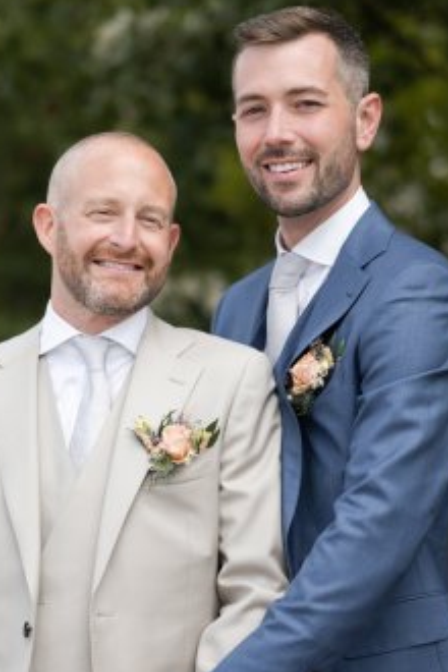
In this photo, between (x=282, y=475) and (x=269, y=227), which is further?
(x=269, y=227)

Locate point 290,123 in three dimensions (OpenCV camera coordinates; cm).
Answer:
(12, -39, 290)

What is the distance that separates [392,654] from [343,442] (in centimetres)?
39

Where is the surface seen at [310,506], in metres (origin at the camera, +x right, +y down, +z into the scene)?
(0.16, 0.31, 2.82)

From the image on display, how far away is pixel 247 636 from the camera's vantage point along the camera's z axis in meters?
2.62

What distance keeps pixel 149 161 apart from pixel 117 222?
13 centimetres

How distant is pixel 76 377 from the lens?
2889mm

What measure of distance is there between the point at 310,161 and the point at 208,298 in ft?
22.3

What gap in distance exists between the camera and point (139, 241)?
2778 millimetres

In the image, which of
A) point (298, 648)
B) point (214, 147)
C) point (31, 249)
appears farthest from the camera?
point (31, 249)

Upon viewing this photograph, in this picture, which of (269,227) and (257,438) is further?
(269,227)

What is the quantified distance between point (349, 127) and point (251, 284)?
1.48 feet

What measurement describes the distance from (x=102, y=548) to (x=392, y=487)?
0.51m

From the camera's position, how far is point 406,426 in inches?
105

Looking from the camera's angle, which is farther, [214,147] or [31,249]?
[31,249]

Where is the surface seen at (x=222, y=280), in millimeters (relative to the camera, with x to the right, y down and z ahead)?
(-7, -357, 9927)

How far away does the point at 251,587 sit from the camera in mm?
2678

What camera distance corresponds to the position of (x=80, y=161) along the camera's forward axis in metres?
2.81

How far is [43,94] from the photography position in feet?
31.6

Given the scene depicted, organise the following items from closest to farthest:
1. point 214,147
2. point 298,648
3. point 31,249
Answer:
point 298,648 → point 214,147 → point 31,249

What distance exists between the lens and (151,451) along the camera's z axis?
107 inches

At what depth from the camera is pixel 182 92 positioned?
7448 millimetres

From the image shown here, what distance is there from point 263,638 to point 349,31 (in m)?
1.17
